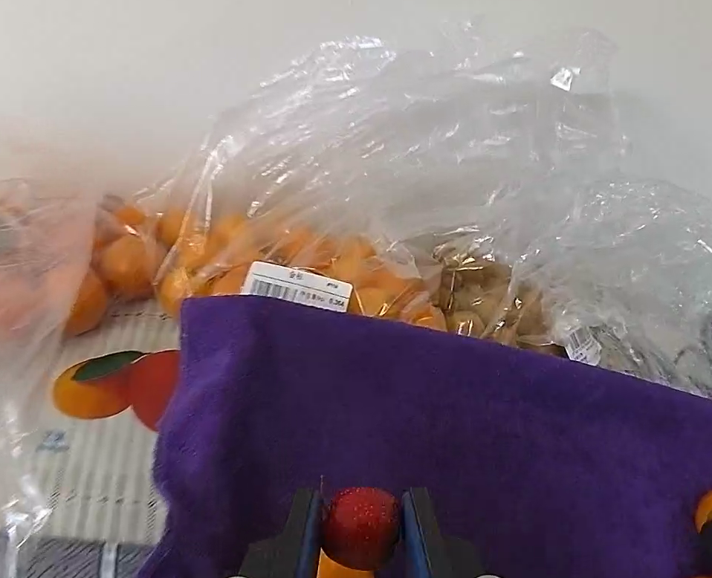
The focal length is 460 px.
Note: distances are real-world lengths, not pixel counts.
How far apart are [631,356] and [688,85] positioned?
0.24 m

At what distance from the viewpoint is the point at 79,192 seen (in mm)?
242

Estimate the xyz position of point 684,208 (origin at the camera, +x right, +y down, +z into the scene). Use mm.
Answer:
(231, -71, 264)

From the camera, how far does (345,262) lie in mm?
250

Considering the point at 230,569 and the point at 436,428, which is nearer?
the point at 230,569

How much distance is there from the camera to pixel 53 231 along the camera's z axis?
20.7 centimetres

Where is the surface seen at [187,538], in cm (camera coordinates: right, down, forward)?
(-5.3, 7.5, 11.9)

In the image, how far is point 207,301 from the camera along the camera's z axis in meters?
0.21

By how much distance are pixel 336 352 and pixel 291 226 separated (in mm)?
83

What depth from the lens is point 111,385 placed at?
20.6cm

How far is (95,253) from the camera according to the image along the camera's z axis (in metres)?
0.23

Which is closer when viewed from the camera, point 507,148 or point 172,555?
point 172,555

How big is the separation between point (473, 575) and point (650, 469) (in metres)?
0.22

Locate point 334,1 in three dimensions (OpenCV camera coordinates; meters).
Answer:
(-0.013, -0.182, 0.245)

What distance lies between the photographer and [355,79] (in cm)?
22.5

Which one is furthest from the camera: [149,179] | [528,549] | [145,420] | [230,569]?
[149,179]

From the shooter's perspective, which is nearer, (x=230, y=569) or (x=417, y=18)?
(x=230, y=569)

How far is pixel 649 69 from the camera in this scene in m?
0.28

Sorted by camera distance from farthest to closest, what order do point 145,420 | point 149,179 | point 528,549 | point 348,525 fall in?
point 149,179, point 145,420, point 528,549, point 348,525

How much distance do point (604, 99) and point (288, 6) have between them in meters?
0.23

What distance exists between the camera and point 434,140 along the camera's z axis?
0.27 meters

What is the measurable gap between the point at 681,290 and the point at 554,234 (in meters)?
0.14

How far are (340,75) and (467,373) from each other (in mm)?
169
